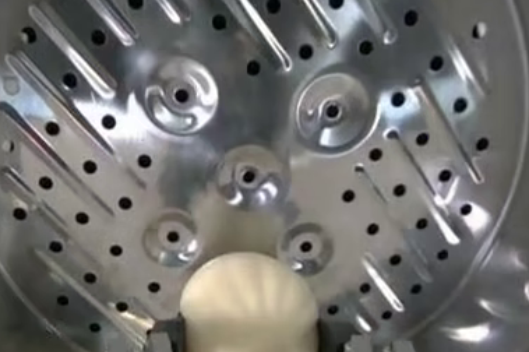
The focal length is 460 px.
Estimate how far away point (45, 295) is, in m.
0.256
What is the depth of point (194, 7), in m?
0.198
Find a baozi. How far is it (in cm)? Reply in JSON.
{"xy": [249, 310], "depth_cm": 21.5}
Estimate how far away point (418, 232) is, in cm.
24.7
